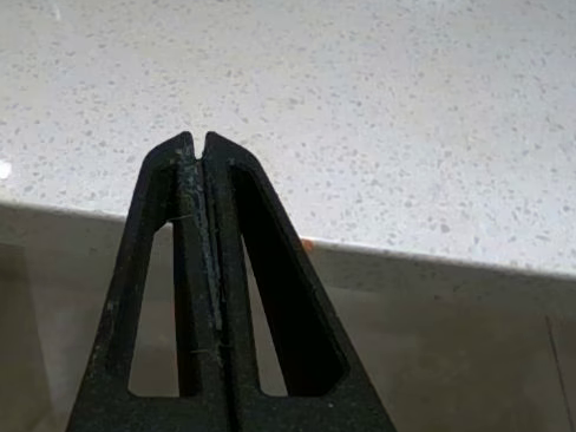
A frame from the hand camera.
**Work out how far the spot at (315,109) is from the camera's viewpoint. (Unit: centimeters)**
Somewhere near 45.5 centimeters.

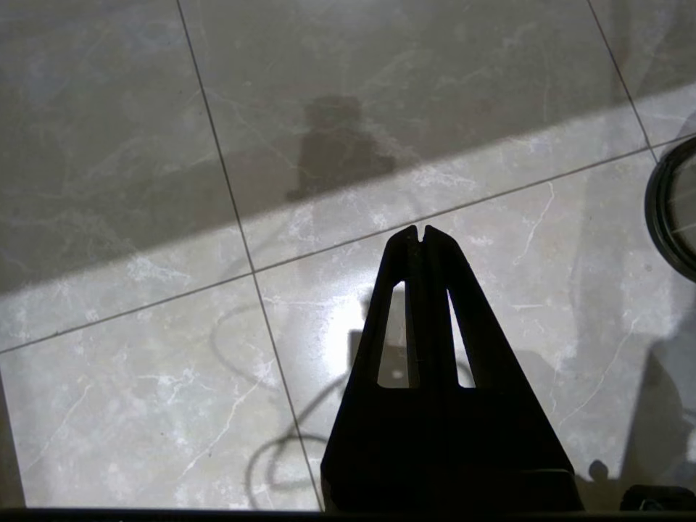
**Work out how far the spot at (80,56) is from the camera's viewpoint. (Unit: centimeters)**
Somewhere near 76.2 centimeters.

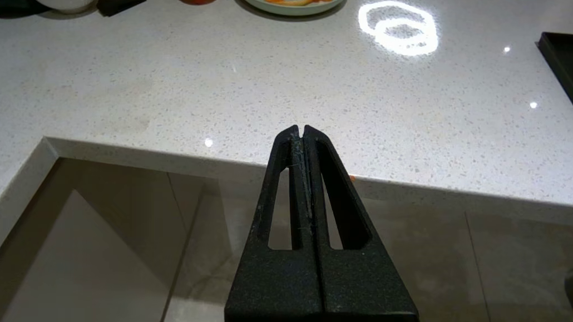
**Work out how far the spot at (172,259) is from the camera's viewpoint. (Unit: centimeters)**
Somewhere near 101.7 centimeters.

